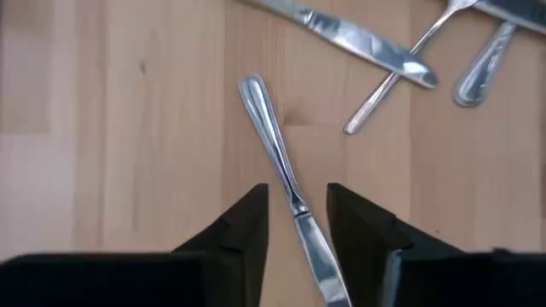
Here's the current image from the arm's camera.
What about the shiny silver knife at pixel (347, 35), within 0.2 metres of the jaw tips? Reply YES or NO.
YES
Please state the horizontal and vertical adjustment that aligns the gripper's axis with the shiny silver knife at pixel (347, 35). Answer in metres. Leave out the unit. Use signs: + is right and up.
0.045, 0.065
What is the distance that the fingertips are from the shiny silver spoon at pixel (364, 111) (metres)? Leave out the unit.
0.122
